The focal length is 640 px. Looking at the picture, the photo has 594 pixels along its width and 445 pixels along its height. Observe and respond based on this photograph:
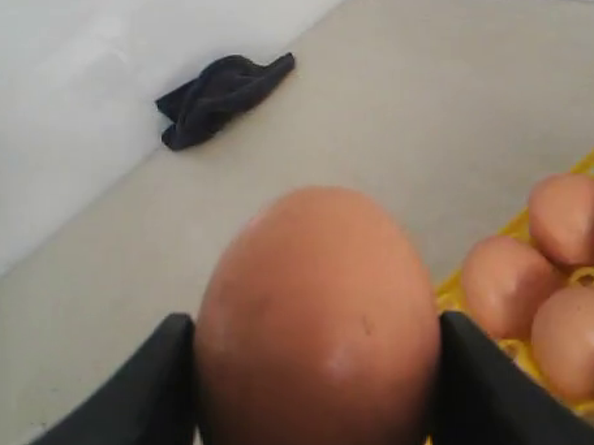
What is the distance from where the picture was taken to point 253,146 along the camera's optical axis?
740 millimetres

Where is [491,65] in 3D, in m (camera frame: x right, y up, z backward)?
(0.178, 0.143, -0.575)

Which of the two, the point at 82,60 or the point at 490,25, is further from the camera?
the point at 82,60

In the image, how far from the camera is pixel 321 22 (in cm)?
93.9

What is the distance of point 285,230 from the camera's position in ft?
0.35

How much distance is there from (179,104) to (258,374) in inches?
31.61

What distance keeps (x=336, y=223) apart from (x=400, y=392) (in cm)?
2.8

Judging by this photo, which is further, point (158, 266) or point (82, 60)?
point (82, 60)

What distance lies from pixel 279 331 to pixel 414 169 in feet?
1.43

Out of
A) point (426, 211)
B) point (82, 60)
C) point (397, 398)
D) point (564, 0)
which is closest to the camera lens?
point (397, 398)

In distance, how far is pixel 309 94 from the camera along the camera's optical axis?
0.77 meters

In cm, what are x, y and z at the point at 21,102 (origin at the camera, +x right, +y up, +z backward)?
(-34.2, 15.1, -80.9)

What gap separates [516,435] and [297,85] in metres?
0.76

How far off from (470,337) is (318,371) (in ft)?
0.09

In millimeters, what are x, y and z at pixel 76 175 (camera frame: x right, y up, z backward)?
(-296, 64, -873)

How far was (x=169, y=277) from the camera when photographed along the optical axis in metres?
0.62

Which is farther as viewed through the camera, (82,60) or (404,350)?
(82,60)

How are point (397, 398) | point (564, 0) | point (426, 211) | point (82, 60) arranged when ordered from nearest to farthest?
point (397, 398) → point (426, 211) → point (564, 0) → point (82, 60)

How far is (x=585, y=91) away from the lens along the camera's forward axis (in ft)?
1.54

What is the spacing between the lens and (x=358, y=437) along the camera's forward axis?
0.10m

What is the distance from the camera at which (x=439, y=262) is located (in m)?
0.42

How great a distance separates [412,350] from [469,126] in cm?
45.0

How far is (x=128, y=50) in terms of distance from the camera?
837 mm
